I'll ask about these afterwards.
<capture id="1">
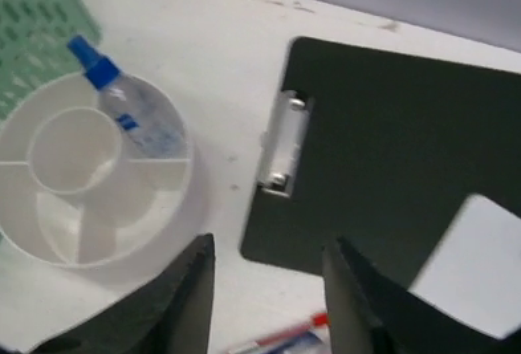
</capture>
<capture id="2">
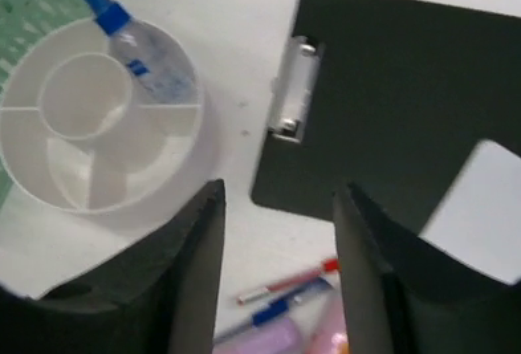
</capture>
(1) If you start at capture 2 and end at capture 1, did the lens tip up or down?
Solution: up
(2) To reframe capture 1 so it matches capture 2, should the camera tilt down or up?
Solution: down
